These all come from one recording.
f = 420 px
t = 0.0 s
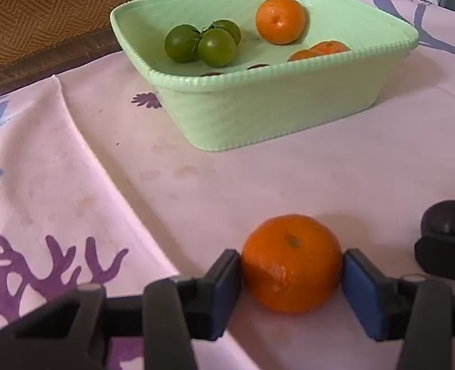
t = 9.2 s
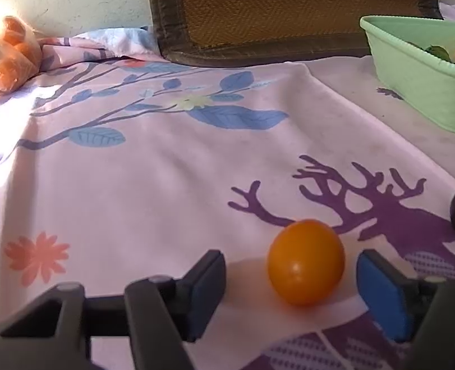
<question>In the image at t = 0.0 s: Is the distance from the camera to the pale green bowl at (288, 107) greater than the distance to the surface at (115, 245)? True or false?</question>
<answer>True</answer>
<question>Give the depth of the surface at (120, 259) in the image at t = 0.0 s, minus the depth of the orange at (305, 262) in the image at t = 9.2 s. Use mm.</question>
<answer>34</answer>
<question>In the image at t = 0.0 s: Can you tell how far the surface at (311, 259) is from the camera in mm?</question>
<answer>137</answer>
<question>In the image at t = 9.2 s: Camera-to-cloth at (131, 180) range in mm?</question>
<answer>223</answer>
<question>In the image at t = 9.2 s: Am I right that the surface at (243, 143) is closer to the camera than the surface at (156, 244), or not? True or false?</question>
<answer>False</answer>
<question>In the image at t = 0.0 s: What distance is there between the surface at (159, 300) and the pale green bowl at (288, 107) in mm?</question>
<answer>149</answer>
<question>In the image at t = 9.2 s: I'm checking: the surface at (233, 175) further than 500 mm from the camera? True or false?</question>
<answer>False</answer>
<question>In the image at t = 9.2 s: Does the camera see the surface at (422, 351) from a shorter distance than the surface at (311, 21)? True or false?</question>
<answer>True</answer>
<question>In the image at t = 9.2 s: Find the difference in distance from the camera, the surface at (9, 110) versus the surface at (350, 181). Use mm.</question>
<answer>82</answer>
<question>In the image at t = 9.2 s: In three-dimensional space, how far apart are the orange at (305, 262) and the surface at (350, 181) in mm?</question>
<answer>90</answer>
